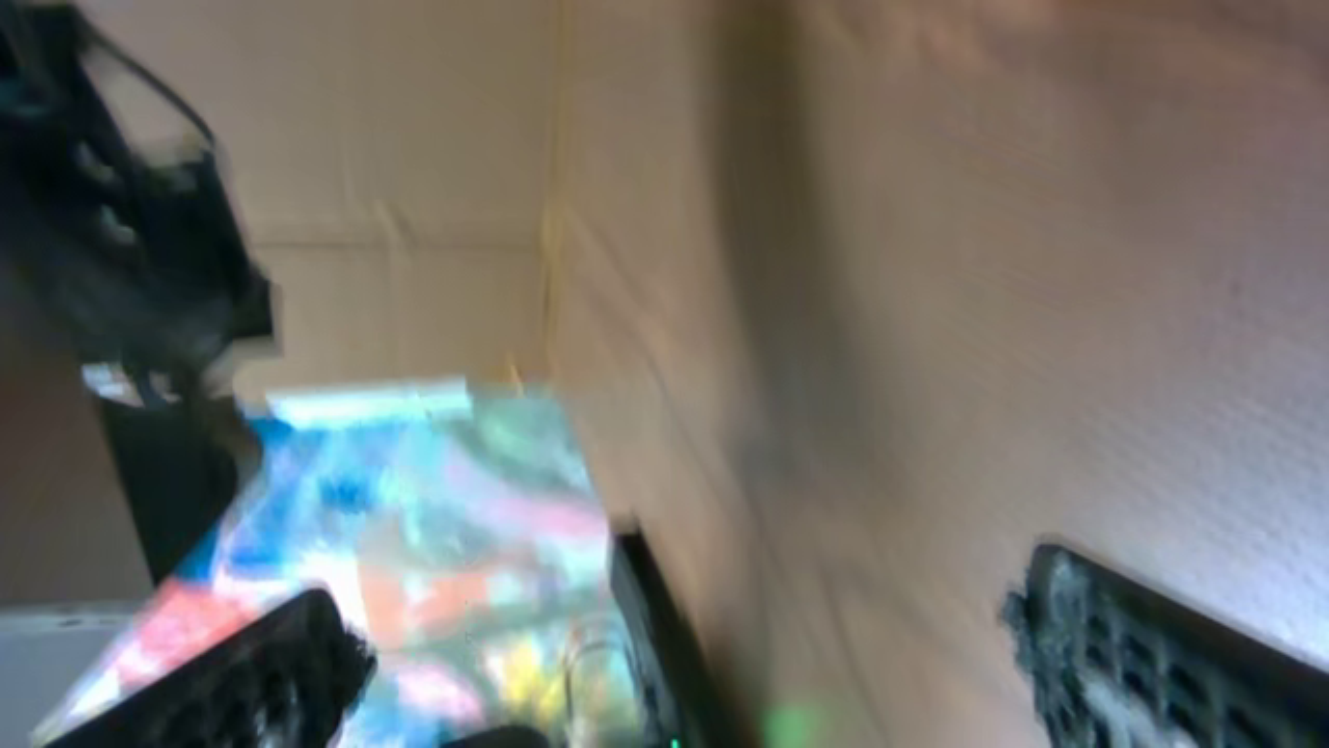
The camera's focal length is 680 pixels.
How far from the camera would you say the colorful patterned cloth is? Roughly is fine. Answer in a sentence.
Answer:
It's 1027 millimetres away.
